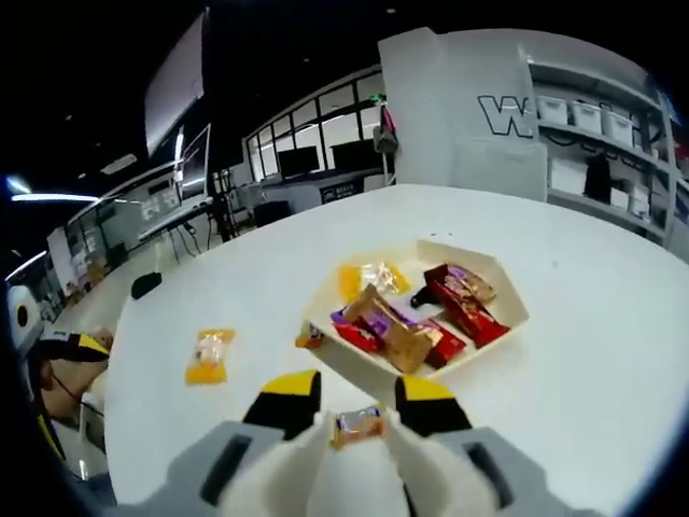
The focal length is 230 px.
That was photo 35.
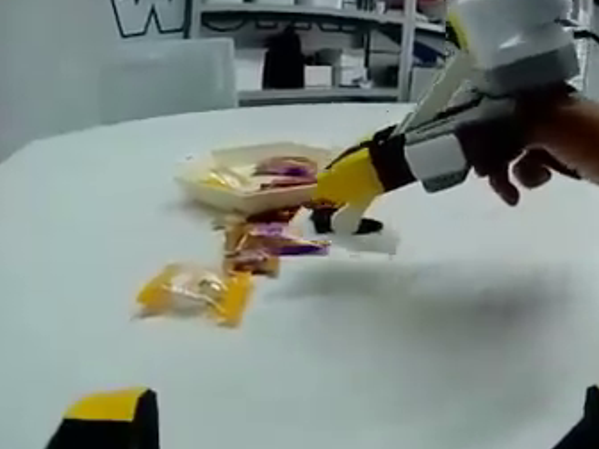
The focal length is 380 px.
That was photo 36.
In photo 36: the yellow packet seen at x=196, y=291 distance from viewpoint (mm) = 237
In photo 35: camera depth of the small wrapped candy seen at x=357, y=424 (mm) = 112
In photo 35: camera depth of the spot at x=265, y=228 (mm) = 606
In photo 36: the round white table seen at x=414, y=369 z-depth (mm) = 189
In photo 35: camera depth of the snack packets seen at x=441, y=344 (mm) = 154
